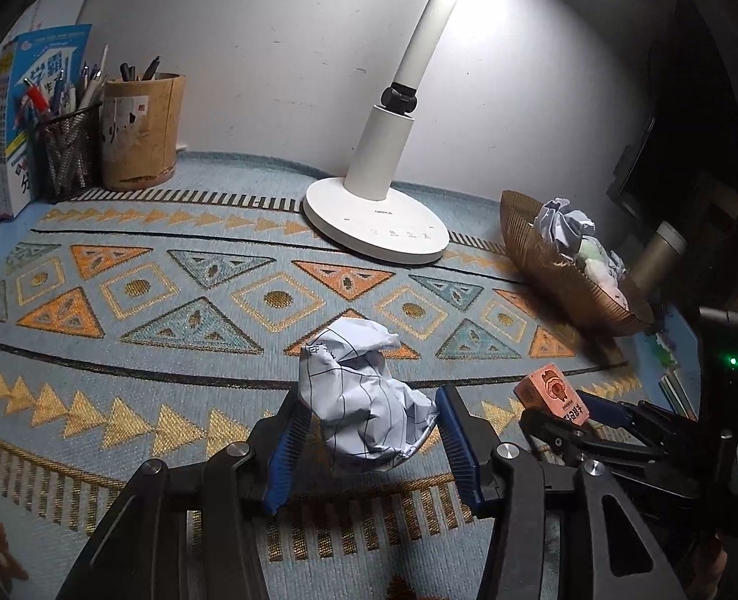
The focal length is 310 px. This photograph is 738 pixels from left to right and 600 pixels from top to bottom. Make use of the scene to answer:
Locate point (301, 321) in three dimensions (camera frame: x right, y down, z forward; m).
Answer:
(-0.042, 0.013, 0.188)

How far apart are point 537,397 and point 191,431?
21.1cm

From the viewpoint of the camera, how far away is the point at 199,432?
0.381 ft

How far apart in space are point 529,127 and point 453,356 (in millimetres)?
384

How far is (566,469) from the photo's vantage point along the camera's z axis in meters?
0.07

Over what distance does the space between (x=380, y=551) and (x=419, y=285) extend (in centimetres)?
20.4

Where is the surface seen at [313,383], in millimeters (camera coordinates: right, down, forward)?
(-18, 27, 95)

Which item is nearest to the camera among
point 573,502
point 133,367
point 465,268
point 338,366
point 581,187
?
point 573,502

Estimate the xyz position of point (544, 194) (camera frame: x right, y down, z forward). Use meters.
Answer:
(0.304, -0.188, 0.449)

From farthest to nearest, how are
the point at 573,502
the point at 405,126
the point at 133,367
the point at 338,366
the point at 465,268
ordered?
1. the point at 465,268
2. the point at 405,126
3. the point at 133,367
4. the point at 338,366
5. the point at 573,502

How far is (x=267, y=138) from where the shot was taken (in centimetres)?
32.6

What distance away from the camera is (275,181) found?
32.8 centimetres

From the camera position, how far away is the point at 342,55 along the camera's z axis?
0.887 ft

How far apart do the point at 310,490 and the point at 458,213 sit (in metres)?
0.41

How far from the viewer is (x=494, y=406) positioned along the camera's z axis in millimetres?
184

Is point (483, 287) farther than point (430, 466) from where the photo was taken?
Yes

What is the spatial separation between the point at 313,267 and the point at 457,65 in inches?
12.68

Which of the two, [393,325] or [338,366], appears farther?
[393,325]

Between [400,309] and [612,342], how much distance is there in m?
0.34

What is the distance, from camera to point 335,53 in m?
0.27

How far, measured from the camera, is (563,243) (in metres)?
0.24

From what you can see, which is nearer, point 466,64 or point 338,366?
point 338,366

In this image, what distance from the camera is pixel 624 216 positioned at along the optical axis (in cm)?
50.5
